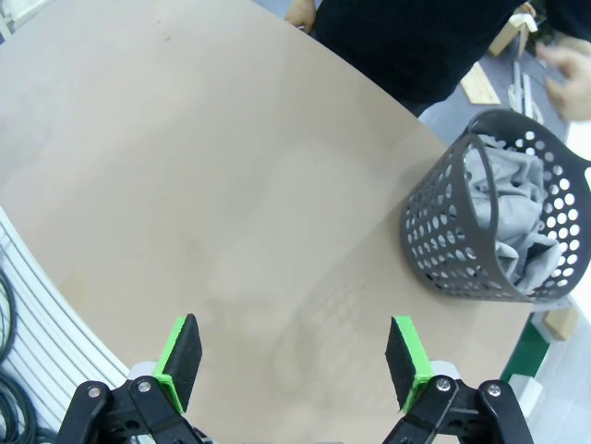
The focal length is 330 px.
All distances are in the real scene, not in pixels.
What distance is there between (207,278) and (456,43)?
525 mm

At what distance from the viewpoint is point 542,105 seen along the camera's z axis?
6.750 feet

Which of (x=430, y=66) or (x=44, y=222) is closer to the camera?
(x=44, y=222)

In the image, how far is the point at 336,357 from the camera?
43.4 cm

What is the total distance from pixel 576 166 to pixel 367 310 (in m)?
0.36

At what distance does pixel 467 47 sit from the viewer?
445mm

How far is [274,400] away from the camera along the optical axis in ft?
1.33

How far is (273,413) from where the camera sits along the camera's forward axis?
40.0cm

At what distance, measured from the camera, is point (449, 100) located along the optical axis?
1858 mm

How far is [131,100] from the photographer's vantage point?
464 mm

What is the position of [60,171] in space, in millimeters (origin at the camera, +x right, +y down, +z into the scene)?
(-358, -89, 417)

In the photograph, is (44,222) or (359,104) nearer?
(44,222)

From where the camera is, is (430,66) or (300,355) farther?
(430,66)

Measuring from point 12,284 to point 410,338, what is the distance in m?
0.70

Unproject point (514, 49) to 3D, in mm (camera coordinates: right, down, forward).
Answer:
(1960, -1618, 2231)

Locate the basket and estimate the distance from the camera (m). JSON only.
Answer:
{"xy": [443, 246], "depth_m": 0.364}

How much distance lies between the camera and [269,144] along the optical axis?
1.600 ft
